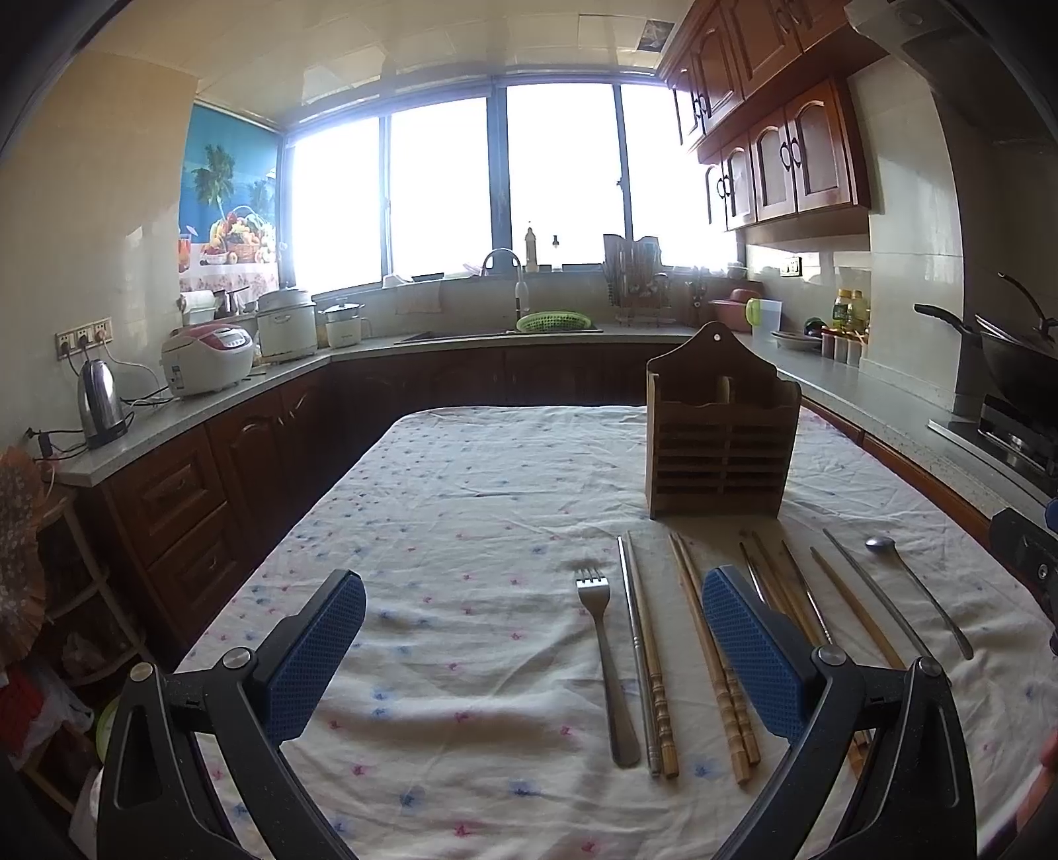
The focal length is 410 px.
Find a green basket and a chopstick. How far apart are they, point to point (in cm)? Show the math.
Green basket: pixel (549, 321), depth ≈ 149.7 cm
Chopstick: pixel (670, 765), depth ≈ 15.3 cm
Difference in the image plane ≈ 66.0 cm
Depth difference = 149.7 - 15.3 = 134.4 cm
Total distance = sqrt(difference in the image plane^2 + depth difference^2) = sqrt(66.0^2 + 134.4^2) = 149.7 cm
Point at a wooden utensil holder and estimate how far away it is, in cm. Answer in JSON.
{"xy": [721, 413], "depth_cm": 34.0}
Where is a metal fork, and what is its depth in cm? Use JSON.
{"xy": [593, 589], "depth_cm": 28.1}
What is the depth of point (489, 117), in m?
1.657
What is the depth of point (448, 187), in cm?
184.2
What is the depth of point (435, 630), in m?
0.262
